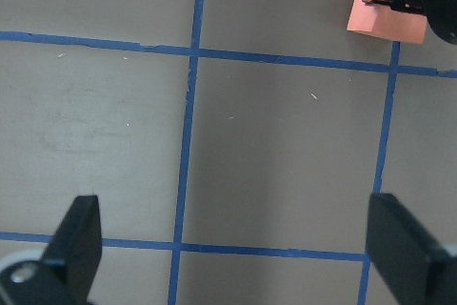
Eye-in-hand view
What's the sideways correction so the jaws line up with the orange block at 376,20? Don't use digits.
Six inches to the right
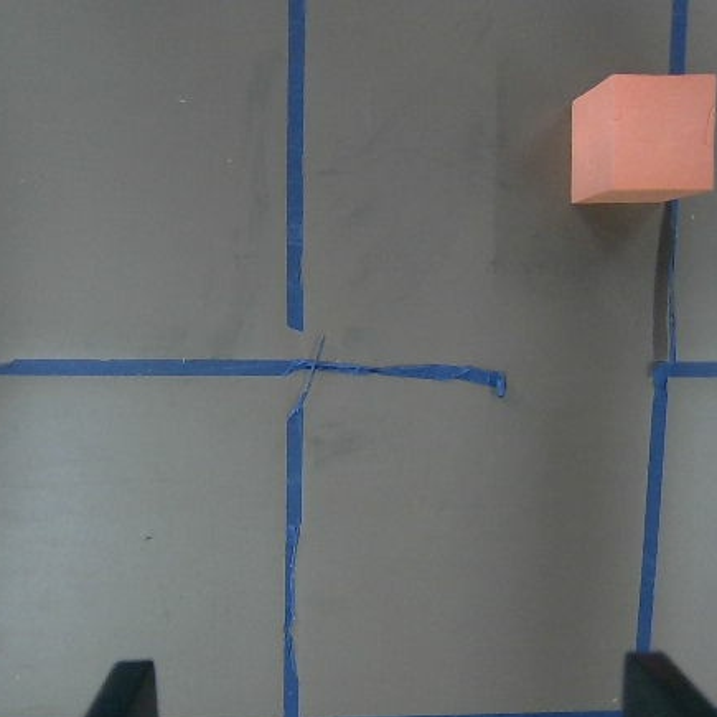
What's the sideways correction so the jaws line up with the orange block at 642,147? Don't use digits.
Six inches to the right
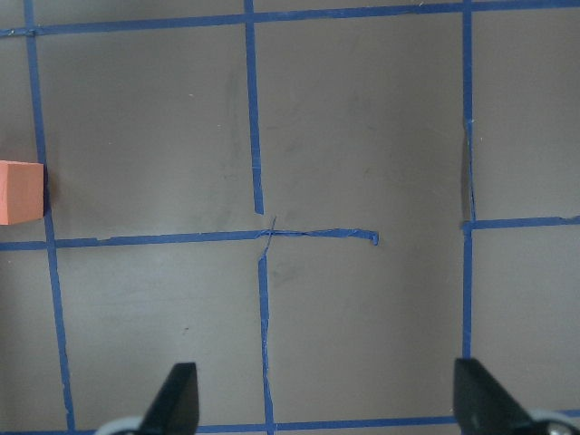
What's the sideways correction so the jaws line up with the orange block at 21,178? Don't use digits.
Twelve inches to the left
